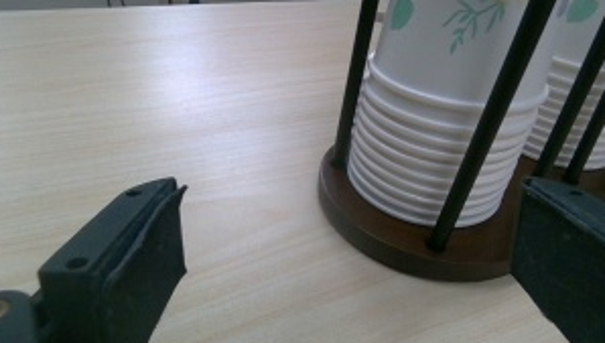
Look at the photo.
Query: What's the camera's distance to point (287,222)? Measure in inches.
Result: 7.8
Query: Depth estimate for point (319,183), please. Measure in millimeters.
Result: 209
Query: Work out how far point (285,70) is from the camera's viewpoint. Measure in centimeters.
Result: 34.7
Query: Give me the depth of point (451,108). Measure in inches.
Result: 6.1
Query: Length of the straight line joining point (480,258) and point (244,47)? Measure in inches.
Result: 11.0
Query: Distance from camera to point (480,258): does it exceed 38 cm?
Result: no
